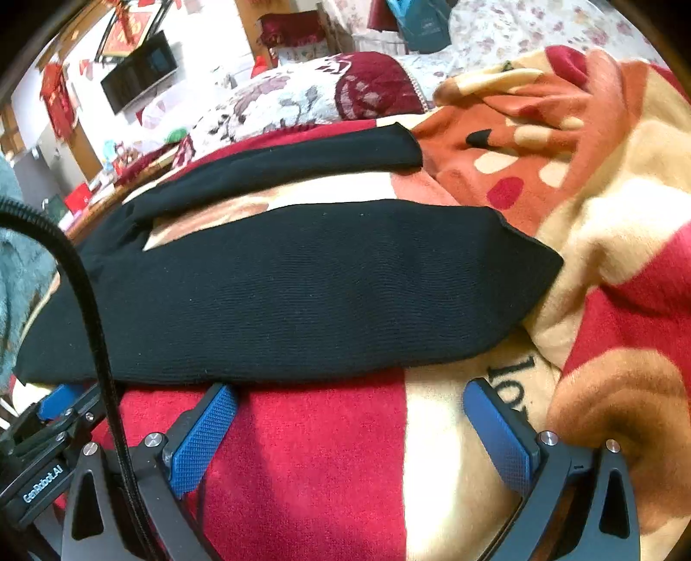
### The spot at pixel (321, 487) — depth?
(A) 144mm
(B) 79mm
(B) 79mm

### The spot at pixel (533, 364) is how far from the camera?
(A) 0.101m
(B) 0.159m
(A) 0.101m

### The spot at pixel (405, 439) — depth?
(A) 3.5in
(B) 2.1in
(A) 3.5in

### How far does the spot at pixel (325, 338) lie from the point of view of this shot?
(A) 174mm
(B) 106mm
(B) 106mm

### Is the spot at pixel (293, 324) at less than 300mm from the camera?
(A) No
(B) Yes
(B) Yes

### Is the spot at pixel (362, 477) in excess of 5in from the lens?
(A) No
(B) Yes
(A) No

